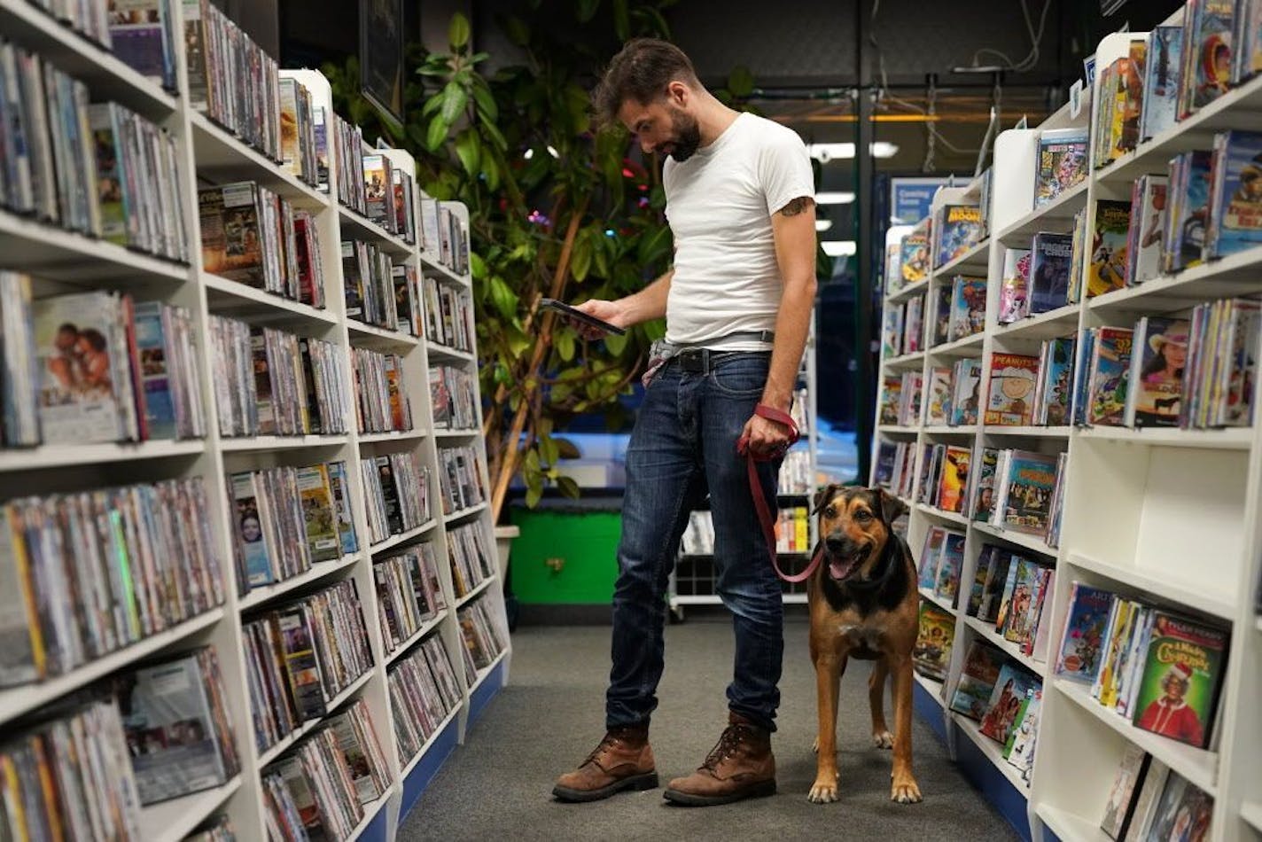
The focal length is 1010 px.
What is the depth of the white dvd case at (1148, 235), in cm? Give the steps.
Endpoints: (1152, 174), (1145, 281)
True span ≈ 19.6 cm
Span in pixels = √((1152 − 1145)² + (281 − 174)²) = 107 px
Depth = focal length × true span ÷ span in pixels = 1010 × 19.6 ÷ 107 = 185.0 cm
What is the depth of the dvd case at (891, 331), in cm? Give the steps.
Endpoints: (894, 304), (890, 358)
True span ≈ 23.9 cm
Span in pixels = √((894 − 890)² + (358 − 304)²) = 54 px
Depth = focal length × true span ÷ span in pixels = 1010 × 23.9 ÷ 54 = 447.0 cm
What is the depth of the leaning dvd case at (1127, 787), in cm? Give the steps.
Endpoints: (1138, 747), (1108, 836)
True span ≈ 18.3 cm
Span in pixels = √((1138 − 1108)² + (836 − 747)²) = 94 px
Depth = focal length × true span ÷ span in pixels = 1010 × 18.3 ÷ 94 = 196.6 cm
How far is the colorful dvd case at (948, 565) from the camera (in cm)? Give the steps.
Endpoints: (957, 533), (947, 606)
True span ≈ 23.4 cm
Span in pixels = √((957 − 947)² + (606 − 533)²) = 74 px
Depth = focal length × true span ÷ span in pixels = 1010 × 23.4 ÷ 74 = 319.4 cm
